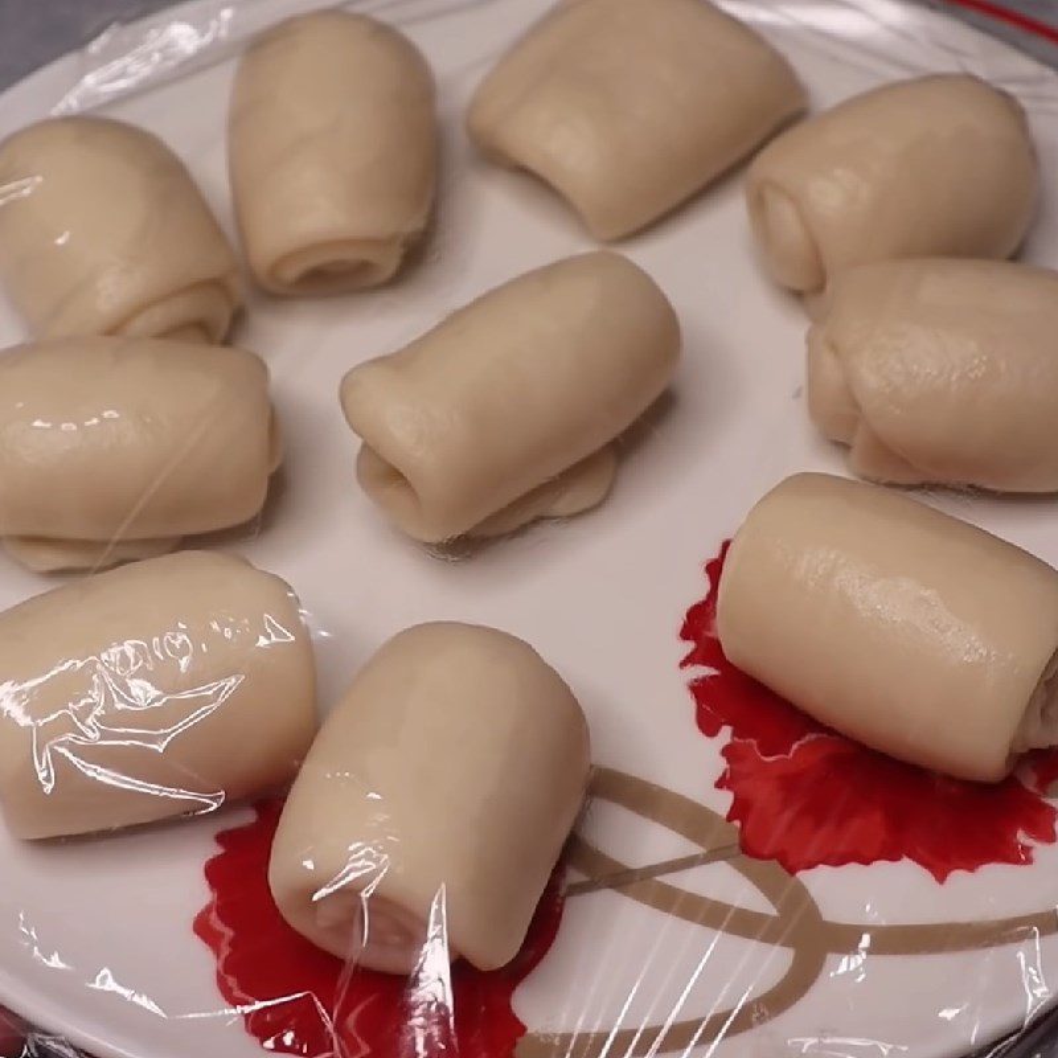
the raw dough cylinder at pixel (433, 803) distance from viewpoint ... 0.358 metres
grip width for the raw dough cylinder at pixel (433, 803) ... 0.042 metres
